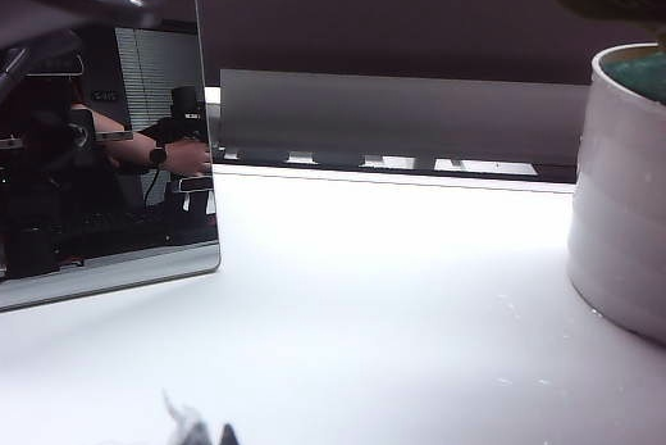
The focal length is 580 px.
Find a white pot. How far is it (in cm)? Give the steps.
Position in the image: (619, 219)
Edge pixels: (617, 48), (617, 323)
Apparent size = 323 - 48 = 275 px
Real size ≈ 15.6 cm
Distance = focal length * real size / apparent size = 580 * 15.6 / 275 = 32.9 cm
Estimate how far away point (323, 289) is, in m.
0.36
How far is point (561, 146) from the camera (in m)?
0.57
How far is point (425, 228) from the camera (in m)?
0.42
